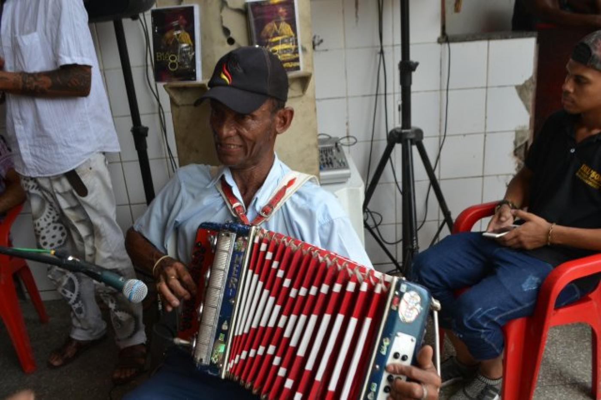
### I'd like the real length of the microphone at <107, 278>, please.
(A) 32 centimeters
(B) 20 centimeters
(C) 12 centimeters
B

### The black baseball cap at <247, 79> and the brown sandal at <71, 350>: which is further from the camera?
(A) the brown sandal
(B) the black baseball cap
A

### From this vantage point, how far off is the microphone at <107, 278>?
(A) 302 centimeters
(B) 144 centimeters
B

